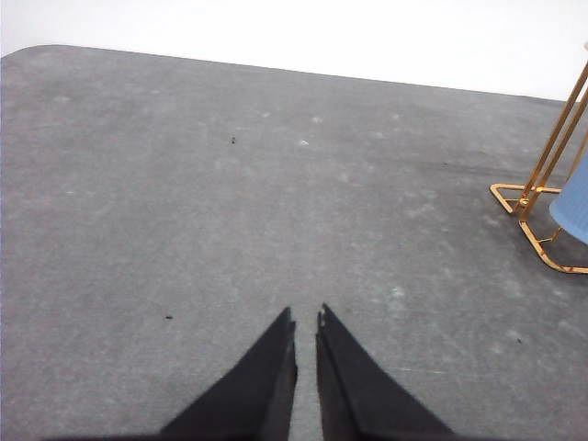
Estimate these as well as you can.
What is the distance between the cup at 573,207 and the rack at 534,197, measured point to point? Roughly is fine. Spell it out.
sixty-seven millimetres
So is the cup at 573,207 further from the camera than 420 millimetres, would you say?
no
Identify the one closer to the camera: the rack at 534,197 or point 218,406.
point 218,406
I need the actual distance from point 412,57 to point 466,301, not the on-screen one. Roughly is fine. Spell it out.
five hundred nine millimetres
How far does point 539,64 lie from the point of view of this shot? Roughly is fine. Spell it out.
six hundred eighty-four millimetres
